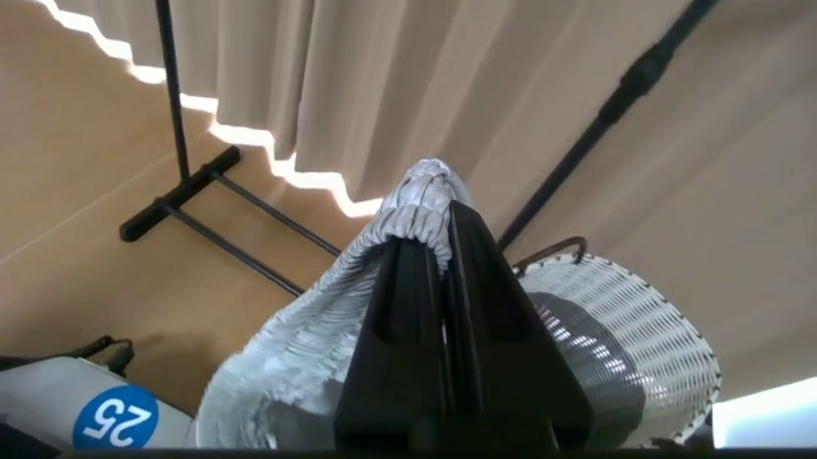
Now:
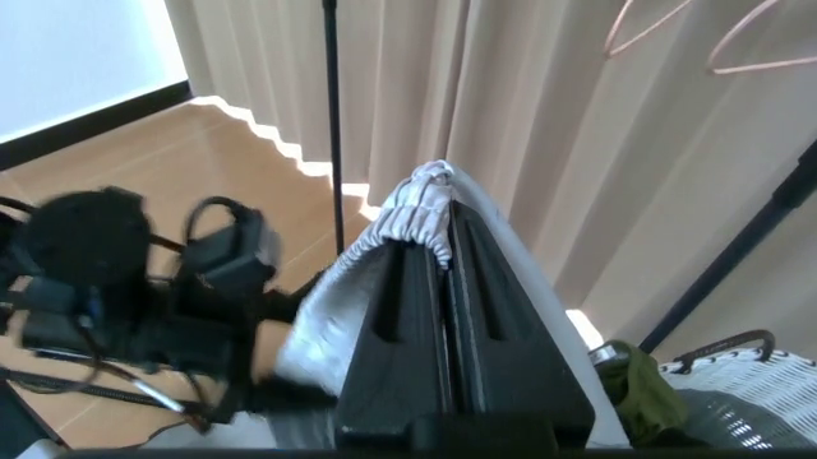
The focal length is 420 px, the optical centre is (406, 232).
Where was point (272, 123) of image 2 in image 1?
[85, 12]
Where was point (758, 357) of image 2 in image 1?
[574, 260]
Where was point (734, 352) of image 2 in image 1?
[557, 257]
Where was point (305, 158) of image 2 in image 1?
[137, 61]
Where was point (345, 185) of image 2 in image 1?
[185, 97]
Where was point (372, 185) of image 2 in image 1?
[221, 103]
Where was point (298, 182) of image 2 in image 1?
[129, 89]
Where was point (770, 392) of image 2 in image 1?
[578, 288]
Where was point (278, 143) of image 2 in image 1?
[99, 38]
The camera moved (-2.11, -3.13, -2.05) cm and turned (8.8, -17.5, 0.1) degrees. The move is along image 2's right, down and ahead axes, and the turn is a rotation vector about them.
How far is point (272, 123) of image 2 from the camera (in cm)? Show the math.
Match in image 1: (85, 12)
Lens distortion: small
Without the rotation = (85, 12) rotated by (-8.8, 17.5, -0.1) degrees = (266, 115)
Parallax in y = 115 - 123 = -8 px, too small to triangulate
Depth by eye ≈ 140.5 cm
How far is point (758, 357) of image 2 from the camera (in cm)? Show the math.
Match in image 1: (574, 260)
Lens distortion: small
Without the rotation = (574, 260) rotated by (-8.8, 17.5, -0.1) degrees = (757, 339)
Parallax in y = 339 - 357 = -18 px
Pixels from centre = 339 - 232 = 107 px
Depth = (focal length * move down - pixels from centre * move ahead) / parallax = (420 * (-3.13) - 107 * (-2.05)) / (-18) = (-1314.6 - (-219.35)) / (-18) = -1095.25 / (-18) = 60.8 cm
